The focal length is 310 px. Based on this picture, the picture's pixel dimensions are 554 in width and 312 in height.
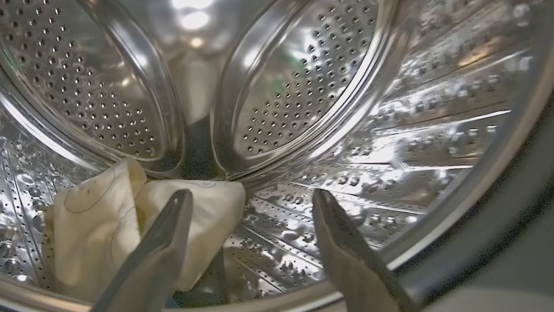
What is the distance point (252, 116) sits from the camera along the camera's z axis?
43.6 cm

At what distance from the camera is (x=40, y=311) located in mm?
168

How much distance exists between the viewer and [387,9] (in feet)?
1.221

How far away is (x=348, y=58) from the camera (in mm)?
409

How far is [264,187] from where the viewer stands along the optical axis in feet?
1.431

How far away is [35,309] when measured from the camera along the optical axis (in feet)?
0.548

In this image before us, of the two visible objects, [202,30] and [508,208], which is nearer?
[508,208]

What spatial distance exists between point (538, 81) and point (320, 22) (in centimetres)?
29.2

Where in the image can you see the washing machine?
(484, 140)

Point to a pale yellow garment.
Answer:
[102, 236]

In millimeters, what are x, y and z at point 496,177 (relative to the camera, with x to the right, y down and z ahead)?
(99, 10, 145)

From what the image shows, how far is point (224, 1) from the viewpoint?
35.0cm

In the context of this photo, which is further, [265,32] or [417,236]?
[265,32]

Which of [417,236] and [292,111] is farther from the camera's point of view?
[292,111]

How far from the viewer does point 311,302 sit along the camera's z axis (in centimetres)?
20.1

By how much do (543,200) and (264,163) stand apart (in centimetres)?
37.1

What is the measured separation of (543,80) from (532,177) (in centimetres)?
4.0

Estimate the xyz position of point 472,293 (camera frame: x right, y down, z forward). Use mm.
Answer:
(86, 61, 141)
